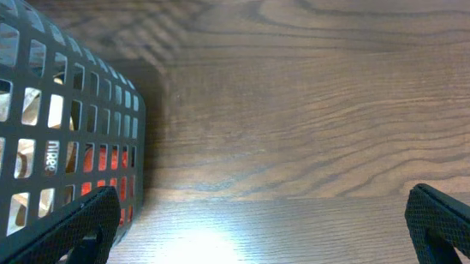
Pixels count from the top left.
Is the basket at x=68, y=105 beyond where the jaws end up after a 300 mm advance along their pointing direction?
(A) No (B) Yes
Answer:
A
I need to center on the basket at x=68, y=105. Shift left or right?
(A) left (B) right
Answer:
A
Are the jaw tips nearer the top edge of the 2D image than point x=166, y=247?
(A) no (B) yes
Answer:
B
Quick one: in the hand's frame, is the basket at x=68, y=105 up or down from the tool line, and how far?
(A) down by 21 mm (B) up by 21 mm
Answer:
A
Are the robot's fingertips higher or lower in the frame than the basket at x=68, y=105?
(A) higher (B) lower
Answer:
B
